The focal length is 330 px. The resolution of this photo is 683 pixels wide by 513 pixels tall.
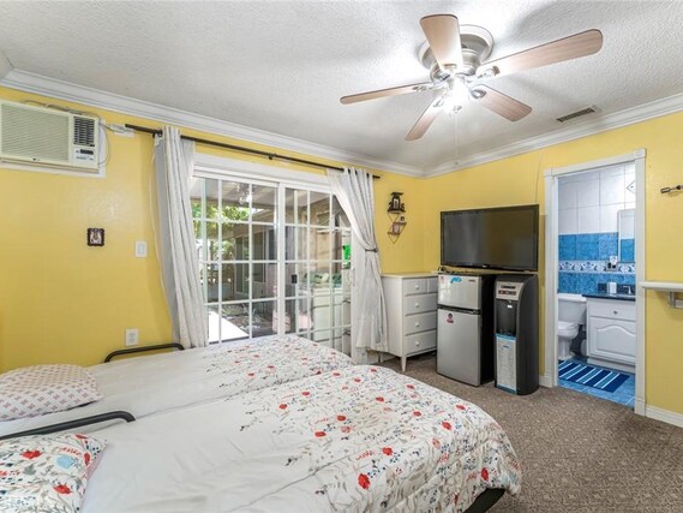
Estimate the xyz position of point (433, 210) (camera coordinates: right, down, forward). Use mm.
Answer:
(1256, -614, 4339)

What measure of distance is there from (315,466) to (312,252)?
262 cm

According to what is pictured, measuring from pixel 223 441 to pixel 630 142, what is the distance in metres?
3.57

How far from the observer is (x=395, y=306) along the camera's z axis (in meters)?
3.72

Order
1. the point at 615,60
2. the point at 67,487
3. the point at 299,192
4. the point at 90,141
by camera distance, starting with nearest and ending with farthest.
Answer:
the point at 67,487
the point at 615,60
the point at 90,141
the point at 299,192

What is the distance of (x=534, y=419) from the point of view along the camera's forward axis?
98.4 inches

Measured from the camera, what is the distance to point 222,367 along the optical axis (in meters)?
2.11

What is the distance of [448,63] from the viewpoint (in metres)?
1.55

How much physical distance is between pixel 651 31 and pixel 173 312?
3.53m

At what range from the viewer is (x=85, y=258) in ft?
7.98

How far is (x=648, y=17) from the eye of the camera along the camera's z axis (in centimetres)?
156

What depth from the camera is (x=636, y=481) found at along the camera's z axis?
1794 millimetres

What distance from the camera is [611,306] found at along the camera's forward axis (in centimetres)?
355

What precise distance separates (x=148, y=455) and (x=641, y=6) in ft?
9.50

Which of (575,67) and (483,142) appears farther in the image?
(483,142)

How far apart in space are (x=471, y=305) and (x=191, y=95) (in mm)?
3031

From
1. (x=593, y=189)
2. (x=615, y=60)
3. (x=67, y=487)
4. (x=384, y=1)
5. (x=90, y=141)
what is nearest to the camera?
(x=67, y=487)

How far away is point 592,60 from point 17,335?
4030 millimetres

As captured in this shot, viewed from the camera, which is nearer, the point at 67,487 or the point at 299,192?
the point at 67,487

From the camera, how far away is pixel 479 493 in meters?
1.35

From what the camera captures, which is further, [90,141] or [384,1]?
[90,141]

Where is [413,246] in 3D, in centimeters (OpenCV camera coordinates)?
(99, -13, 440)

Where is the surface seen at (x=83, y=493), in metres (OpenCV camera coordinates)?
(-0.76, 0.70, 1.00)
